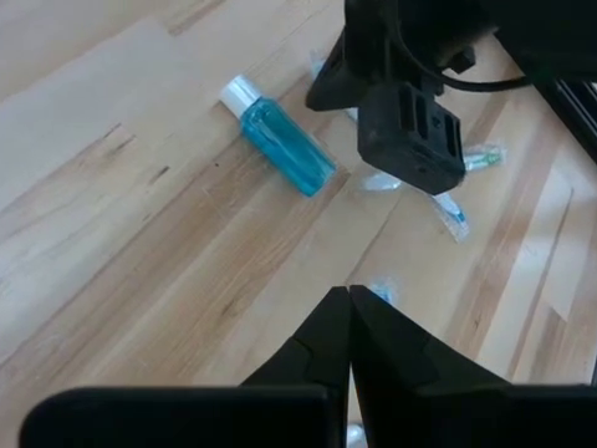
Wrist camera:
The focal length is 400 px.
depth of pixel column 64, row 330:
205 mm
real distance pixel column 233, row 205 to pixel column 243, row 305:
64 mm
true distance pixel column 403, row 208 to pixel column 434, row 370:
276 mm
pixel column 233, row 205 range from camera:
262 mm
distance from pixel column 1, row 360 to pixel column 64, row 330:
27 mm
